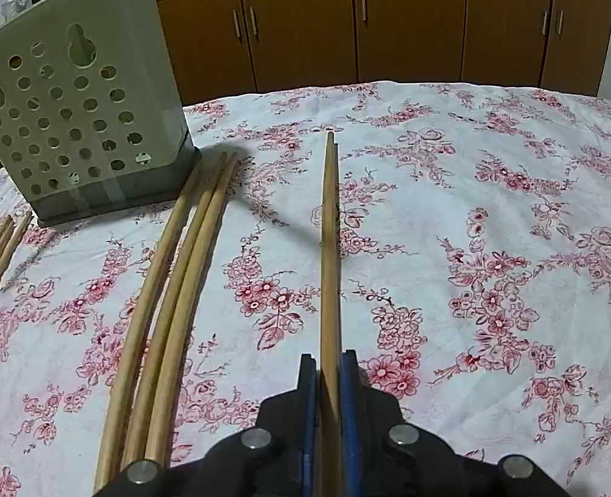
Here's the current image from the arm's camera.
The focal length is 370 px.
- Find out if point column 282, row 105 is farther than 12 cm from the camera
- Yes.
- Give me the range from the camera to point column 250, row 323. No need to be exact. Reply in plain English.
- Along the camera's viewing axis, point column 250, row 323 is 15 cm out.
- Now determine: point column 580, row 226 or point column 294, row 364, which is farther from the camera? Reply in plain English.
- Seen from the camera, of point column 580, row 226 and point column 294, row 364 the further one is point column 580, row 226.
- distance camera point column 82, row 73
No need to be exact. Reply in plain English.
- Point column 82, row 73 sits 15 cm from the camera.
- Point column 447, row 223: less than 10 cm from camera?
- No.
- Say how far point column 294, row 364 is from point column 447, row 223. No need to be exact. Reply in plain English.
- The distance separating point column 294, row 364 and point column 447, row 223 is roughly 11 cm.
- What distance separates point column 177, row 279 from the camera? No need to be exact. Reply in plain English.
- The picture puts point column 177, row 279 at a depth of 16 cm.
